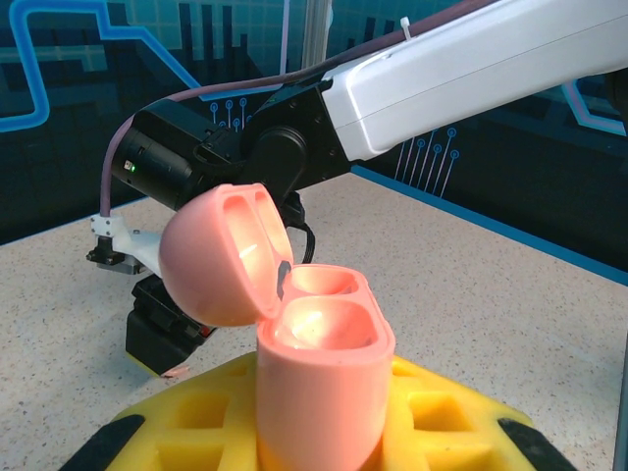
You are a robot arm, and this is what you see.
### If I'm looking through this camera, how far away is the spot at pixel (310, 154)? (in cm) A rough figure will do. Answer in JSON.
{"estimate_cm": 24}

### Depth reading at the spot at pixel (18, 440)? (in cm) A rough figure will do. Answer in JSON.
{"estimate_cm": 31}

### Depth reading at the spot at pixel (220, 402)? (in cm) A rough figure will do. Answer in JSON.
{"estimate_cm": 7}

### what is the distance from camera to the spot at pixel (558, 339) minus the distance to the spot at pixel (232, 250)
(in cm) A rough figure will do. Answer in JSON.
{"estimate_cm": 42}

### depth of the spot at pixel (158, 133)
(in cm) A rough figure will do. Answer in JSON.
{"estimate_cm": 26}

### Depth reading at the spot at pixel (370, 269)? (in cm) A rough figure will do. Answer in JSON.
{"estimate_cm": 56}

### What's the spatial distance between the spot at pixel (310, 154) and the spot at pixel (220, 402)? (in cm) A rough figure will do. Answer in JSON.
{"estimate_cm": 19}

